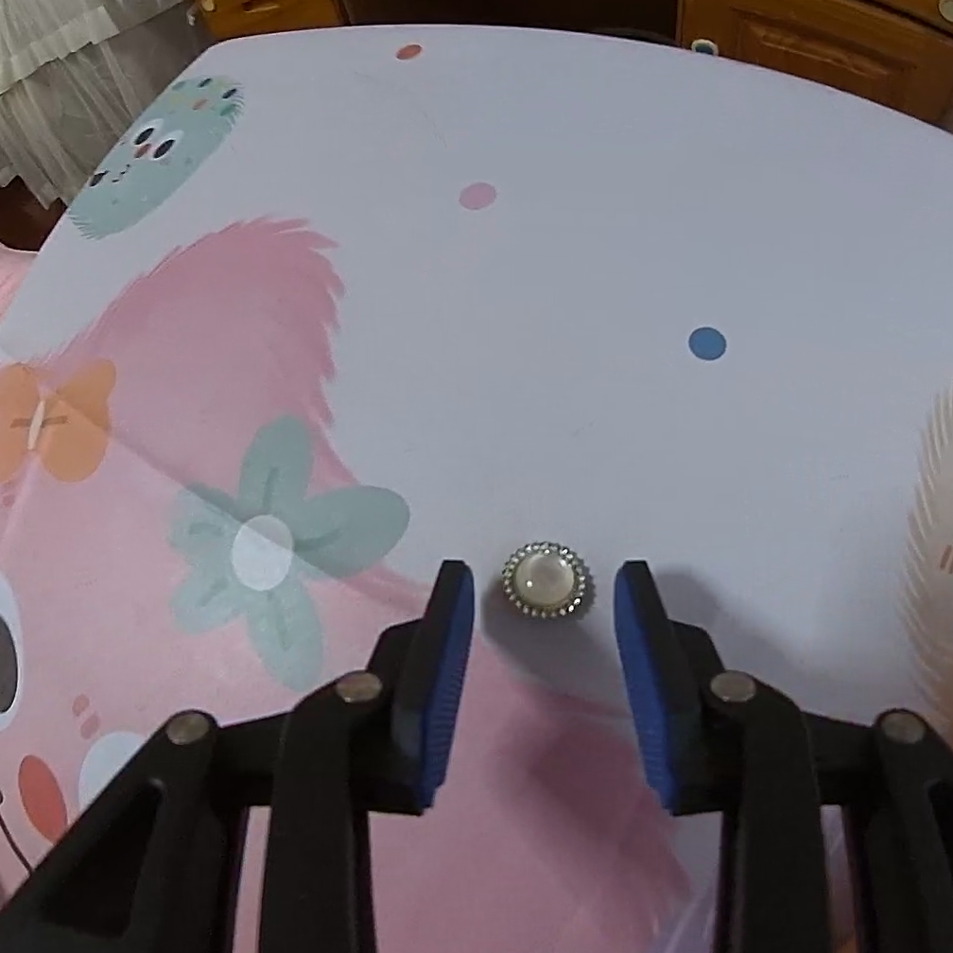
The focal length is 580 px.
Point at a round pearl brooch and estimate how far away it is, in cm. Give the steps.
Position in the image: (545, 578)
Edge pixels: (499, 580), (591, 580)
Apparent size = 591 - 499 = 92 px
Real size ~ 2.2 cm
Depth = focal length * real size / apparent size = 580 * 2.2 / 92 = 13.9 cm
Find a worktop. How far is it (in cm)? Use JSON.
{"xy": [637, 202], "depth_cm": 17.7}
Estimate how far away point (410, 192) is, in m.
0.188
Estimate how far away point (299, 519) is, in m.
0.148
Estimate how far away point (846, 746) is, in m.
0.066
